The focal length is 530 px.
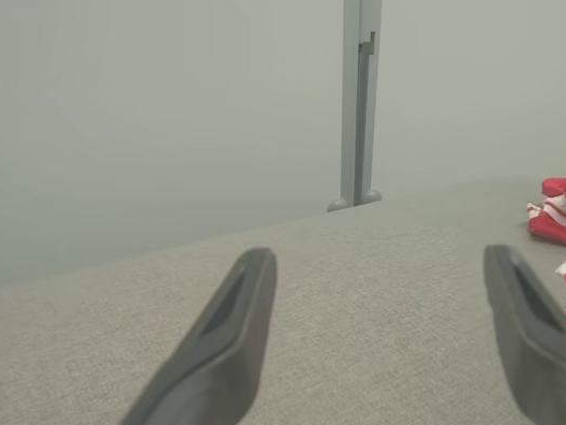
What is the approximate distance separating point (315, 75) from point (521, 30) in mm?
445

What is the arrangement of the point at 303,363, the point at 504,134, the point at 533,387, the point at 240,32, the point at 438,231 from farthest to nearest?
the point at 504,134 → the point at 240,32 → the point at 438,231 → the point at 303,363 → the point at 533,387

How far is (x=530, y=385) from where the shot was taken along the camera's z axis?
0.075 meters

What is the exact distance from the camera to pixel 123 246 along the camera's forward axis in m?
0.740

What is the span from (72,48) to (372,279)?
1.509ft

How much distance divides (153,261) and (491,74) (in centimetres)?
76.2

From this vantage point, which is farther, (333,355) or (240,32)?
(240,32)

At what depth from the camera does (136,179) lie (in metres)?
0.723

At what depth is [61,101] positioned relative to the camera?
0.657m

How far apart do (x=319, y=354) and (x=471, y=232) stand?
217 mm

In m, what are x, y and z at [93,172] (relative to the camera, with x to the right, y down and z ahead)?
(-0.225, -0.048, 0.697)

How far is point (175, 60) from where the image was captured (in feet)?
2.281

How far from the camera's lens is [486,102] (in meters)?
0.956

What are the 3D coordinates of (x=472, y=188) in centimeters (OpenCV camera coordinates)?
(21.2, -2.7, 57.0)

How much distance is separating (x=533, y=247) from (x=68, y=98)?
1.756 ft

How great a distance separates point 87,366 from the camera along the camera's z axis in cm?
30.8

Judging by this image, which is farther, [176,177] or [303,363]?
[176,177]

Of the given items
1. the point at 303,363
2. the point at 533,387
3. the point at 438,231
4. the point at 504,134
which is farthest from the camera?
the point at 504,134

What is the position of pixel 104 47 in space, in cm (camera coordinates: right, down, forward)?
(-20.1, -18.9, 65.8)

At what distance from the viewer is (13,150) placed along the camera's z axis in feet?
2.146

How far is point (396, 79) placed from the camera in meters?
0.855

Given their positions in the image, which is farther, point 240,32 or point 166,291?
point 240,32

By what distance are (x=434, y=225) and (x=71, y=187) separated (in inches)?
17.71
